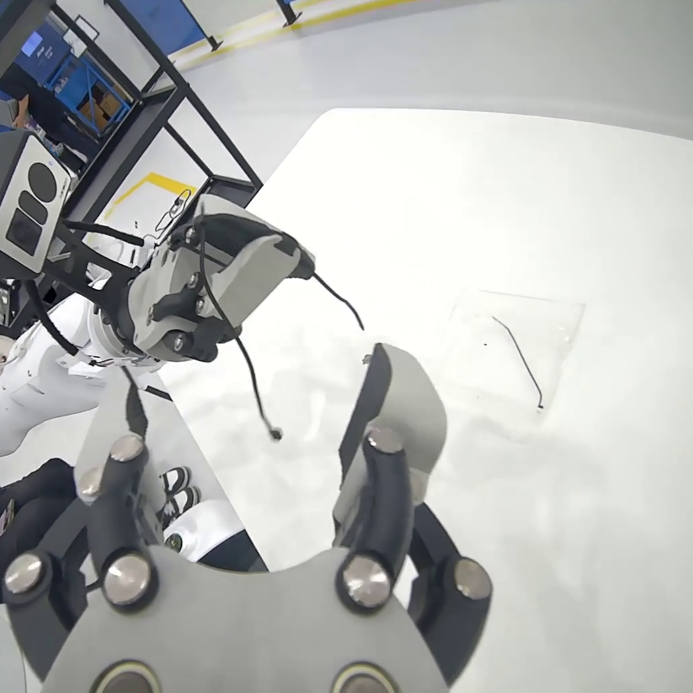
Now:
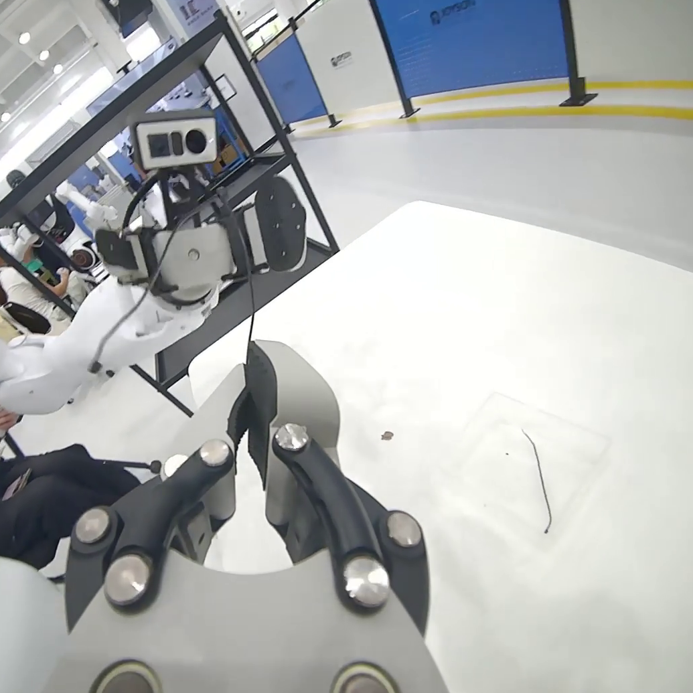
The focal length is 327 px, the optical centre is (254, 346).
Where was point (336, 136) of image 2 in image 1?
[223, 59]
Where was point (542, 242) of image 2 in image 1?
[470, 127]
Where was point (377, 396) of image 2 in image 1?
[350, 324]
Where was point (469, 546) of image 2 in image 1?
[472, 439]
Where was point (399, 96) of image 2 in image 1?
[277, 2]
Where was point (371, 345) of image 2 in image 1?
[330, 275]
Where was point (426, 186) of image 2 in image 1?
[332, 96]
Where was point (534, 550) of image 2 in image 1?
[532, 426]
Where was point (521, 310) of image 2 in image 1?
[466, 201]
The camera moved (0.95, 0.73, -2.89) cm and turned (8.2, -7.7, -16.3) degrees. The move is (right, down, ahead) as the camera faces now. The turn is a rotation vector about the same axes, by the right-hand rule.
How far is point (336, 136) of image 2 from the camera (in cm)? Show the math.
Match in image 1: (223, 59)
Lens distortion: too large to triangulate
Estimated depth ≈ 350.6 cm
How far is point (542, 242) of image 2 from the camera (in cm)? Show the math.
Match in image 1: (470, 127)
Lens distortion: too large to triangulate
Estimated depth ≈ 41.2 cm
